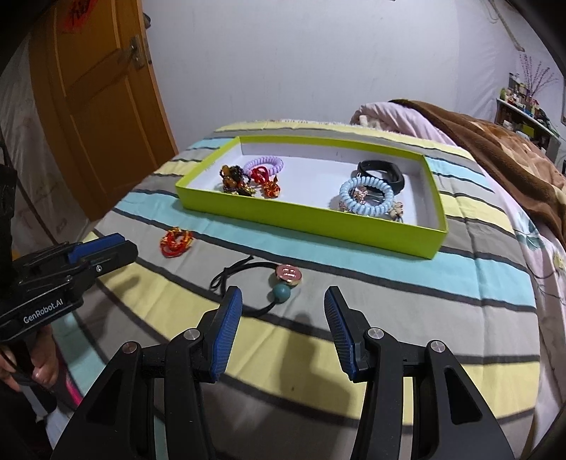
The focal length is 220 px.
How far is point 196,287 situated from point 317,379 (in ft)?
0.384

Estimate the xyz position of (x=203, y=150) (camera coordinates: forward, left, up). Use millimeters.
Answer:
(380, 152, 169)

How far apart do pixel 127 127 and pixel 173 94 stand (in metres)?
0.380

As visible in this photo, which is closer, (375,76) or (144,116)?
(144,116)

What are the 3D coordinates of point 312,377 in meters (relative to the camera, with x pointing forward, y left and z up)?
(0.111, -0.019, -0.085)

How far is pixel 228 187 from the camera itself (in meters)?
0.248

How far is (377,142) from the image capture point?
0.324 metres

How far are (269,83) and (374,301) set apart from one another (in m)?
1.282

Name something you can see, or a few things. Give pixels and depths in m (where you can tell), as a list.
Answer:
- purple coil (266, 161)
- blue coil (366, 196): 0.215 m
- pink disc (288, 273): 0.158 m
- teal bead (282, 292): 0.148 m
- black cord (241, 280)

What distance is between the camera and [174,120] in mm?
1112

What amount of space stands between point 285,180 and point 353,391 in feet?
0.756

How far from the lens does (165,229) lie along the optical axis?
0.226m

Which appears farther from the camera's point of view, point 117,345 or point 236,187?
point 236,187

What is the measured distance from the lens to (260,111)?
1.142 m

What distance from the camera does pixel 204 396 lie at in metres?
0.105

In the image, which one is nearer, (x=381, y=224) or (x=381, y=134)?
(x=381, y=224)

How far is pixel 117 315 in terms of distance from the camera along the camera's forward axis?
0.488ft

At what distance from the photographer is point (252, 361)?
0.122 meters
